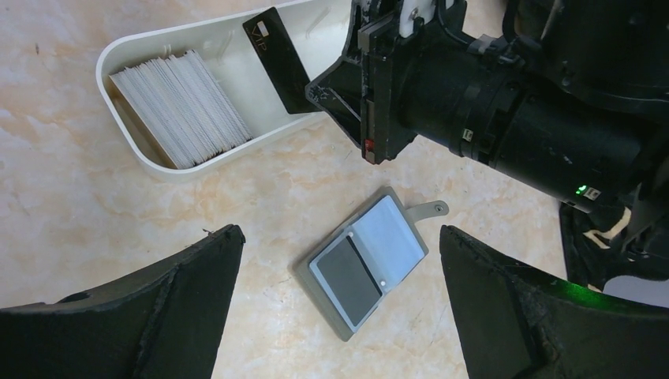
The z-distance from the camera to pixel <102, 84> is 22.5 cm.
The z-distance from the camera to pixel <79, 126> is 27.9 cm.
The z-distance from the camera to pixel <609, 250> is 60.6 cm.
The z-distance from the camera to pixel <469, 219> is 49.8 cm.
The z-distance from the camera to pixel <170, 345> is 8.6 cm.
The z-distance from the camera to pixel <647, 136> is 13.0 cm.
